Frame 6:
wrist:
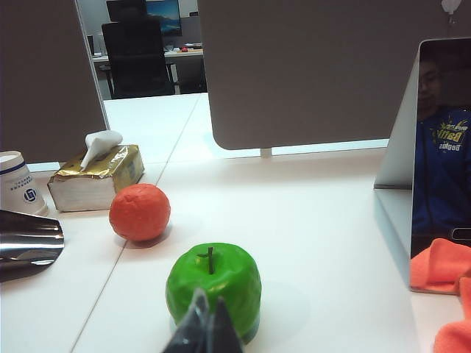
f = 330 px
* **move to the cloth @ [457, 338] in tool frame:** Right: 16.6 centimetres, down: 14.3 centimetres and forward: 9.4 centimetres
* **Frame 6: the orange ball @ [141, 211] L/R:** Left
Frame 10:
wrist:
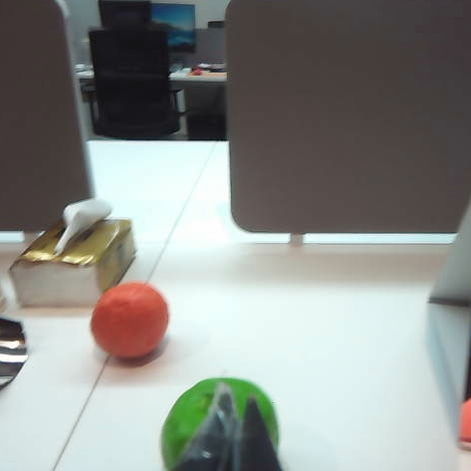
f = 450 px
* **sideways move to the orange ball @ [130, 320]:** Left: 12.9 centimetres
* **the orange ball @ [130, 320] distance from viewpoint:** 41.2 centimetres
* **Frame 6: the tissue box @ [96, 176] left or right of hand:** Left
